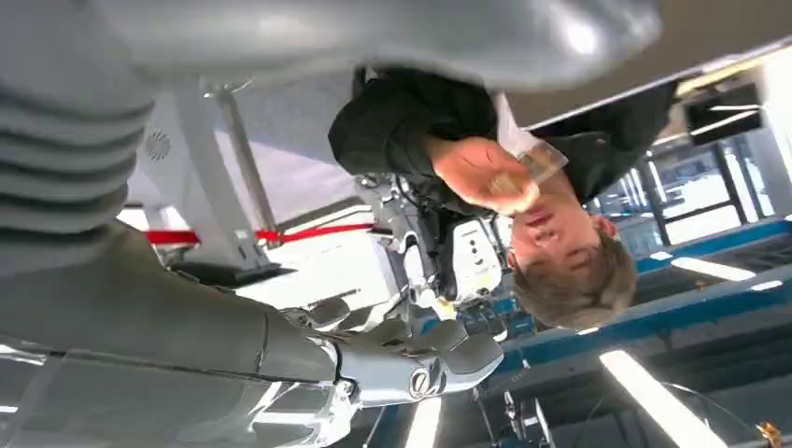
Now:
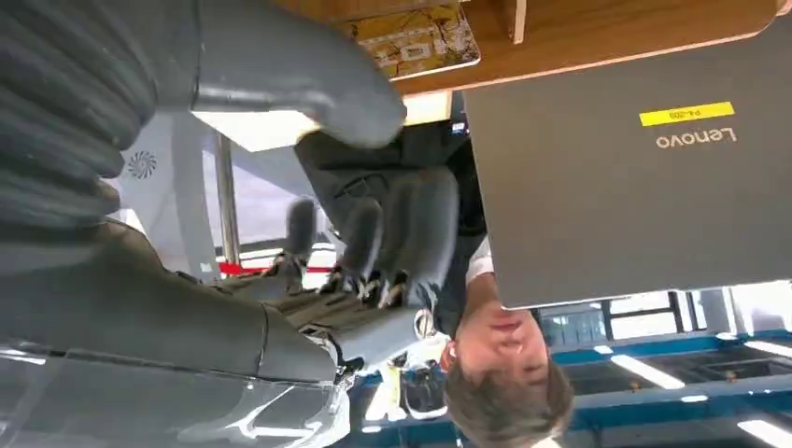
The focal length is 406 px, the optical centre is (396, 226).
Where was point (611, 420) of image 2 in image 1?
[679, 322]
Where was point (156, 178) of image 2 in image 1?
[173, 159]
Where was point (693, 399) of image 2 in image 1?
[765, 286]
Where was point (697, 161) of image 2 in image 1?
out of view
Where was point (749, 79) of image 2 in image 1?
out of view
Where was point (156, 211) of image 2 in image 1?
[182, 191]
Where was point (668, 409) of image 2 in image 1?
[738, 301]
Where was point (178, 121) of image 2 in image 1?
[181, 99]
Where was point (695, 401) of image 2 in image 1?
[767, 289]
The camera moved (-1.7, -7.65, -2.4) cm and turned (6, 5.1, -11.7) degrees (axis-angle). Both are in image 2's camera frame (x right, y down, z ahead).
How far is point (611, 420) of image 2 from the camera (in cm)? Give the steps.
Same point in image 1: (679, 322)
Lens distortion: small
With the camera's turn undone = (679, 322) rotated by (-6, -5.1, 11.7) degrees = (609, 413)
Disparity in y = 413 - 420 = -7 px, too small to triangulate
Depth by eye: about 364.7 cm
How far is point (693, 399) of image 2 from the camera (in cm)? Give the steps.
Same point in image 1: (765, 286)
Lens distortion: small
With the camera's turn undone = (765, 286) rotated by (-6, -5.1, 11.7) degrees = (691, 392)
Disparity in y = 392 - 399 = -7 px, too small to triangulate
Depth by eye: about 366.2 cm
